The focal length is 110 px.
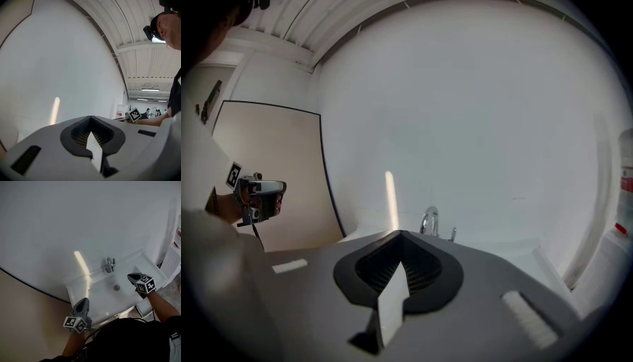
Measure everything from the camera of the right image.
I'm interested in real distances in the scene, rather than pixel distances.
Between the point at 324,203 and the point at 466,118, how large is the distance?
3.480 ft

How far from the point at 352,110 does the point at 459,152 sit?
0.71 meters

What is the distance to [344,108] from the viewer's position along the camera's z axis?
0.65 m

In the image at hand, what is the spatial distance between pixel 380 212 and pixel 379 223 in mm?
80

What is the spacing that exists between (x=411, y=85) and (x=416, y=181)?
49.7 cm

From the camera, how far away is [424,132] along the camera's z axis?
0.46 meters

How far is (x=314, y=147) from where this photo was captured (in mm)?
732

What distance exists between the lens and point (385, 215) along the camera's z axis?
0.60 meters

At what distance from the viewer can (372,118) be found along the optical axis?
560 mm

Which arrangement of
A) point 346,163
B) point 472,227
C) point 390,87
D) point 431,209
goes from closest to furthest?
1. point 431,209
2. point 472,227
3. point 390,87
4. point 346,163

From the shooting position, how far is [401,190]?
0.54 metres

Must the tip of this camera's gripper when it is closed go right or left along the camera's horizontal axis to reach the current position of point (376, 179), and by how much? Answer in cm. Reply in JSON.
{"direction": "left", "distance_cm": 15.8}

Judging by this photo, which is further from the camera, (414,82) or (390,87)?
(390,87)

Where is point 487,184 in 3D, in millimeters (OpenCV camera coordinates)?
(336, 23, 370)

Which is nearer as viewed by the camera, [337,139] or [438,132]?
[438,132]

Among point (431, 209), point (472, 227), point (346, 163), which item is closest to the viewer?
point (431, 209)

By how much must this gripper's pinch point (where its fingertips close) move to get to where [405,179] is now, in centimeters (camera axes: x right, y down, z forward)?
(1.0, -4.6, 41.3)

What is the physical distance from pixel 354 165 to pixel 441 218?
59.8cm

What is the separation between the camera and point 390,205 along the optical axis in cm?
57.5

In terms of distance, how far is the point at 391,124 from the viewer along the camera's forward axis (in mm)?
516

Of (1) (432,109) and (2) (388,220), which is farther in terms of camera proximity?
(2) (388,220)

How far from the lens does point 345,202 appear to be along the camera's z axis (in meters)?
0.74

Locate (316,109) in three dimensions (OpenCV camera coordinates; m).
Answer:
(-0.966, -0.745, 0.834)

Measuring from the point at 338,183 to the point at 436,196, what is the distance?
2.368ft

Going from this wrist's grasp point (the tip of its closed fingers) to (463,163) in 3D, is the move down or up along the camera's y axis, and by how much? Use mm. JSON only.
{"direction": "up", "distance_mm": 117}

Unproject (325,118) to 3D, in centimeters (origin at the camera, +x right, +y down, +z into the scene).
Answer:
(-73.0, -55.1, 76.4)

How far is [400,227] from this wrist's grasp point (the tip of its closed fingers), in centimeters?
50.9
